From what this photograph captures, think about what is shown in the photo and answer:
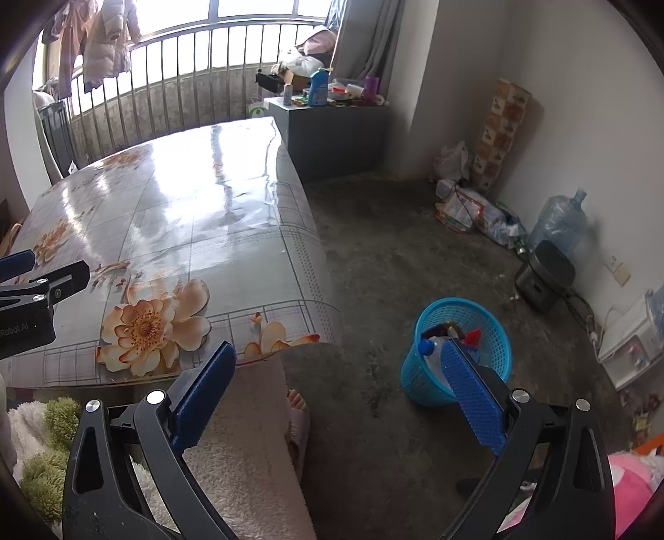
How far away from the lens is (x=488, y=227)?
109.6 cm

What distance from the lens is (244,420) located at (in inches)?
6.97

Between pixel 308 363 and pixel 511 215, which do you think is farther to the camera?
pixel 511 215

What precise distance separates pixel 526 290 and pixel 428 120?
982mm

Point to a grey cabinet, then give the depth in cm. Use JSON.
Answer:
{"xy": [333, 133], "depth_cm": 107.1}

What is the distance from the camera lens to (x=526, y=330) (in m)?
0.77

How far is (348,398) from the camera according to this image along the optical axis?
575 millimetres

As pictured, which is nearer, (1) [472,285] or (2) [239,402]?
(2) [239,402]

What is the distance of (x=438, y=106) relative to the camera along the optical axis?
1066 mm

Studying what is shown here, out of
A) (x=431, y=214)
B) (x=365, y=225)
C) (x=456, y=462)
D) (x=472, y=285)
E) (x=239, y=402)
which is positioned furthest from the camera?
(x=431, y=214)

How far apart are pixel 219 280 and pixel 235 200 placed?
0.12 meters

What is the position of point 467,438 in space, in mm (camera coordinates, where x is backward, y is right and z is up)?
(-516, 338, -440)

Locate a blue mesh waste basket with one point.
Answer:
[425, 377]

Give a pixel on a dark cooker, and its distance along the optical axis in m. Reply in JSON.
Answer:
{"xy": [544, 273], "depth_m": 0.742}

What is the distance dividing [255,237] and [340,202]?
0.94 meters

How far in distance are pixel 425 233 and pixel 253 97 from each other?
6.499 feet

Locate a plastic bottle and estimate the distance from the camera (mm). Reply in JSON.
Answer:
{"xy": [434, 353], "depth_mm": 507}

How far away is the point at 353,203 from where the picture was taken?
1.13m

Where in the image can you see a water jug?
[561, 224]

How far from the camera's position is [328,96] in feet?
3.29

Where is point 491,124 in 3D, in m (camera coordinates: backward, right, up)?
(-1.027, 0.817, 0.816)

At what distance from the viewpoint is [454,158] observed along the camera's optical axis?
1234 millimetres
